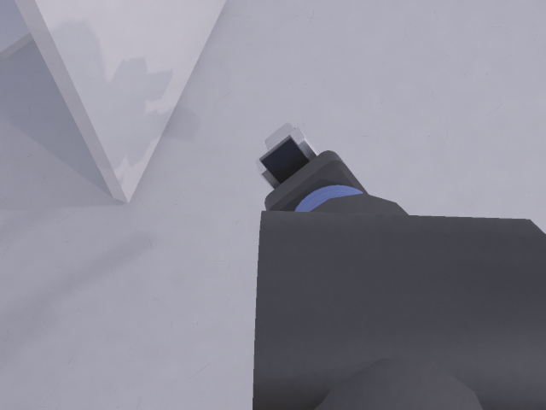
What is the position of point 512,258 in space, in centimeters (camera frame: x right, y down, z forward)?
(8.2, 1.8, 24.8)

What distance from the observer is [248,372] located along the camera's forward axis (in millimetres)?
569

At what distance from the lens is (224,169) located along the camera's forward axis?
635 millimetres

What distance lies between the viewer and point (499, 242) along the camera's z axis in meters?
0.254

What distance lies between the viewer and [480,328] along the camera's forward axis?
9.24 inches

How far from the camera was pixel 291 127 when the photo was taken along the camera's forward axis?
50.1 cm

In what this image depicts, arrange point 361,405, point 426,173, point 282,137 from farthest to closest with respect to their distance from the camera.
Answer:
point 426,173 > point 282,137 > point 361,405

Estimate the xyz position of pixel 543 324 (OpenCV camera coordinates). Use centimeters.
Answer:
(8.7, 3.8, 23.5)

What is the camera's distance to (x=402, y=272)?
243 millimetres

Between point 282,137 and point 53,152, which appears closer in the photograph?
point 282,137

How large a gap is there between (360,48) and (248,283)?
25.0cm

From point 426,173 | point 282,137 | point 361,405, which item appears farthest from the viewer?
point 426,173

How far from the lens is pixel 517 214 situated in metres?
0.621

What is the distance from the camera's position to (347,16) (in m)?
0.697

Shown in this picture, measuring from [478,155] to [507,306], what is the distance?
42.5cm

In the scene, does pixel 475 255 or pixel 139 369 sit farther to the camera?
pixel 139 369

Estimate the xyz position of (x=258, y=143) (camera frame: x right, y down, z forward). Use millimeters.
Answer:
(-12, -54, 645)

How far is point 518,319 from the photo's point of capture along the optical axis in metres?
0.236

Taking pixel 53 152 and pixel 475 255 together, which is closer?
pixel 475 255

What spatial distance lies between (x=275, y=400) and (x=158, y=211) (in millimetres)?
401

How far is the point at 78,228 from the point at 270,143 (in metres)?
0.206

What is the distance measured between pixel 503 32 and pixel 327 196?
1.333 feet

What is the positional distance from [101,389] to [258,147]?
241 mm
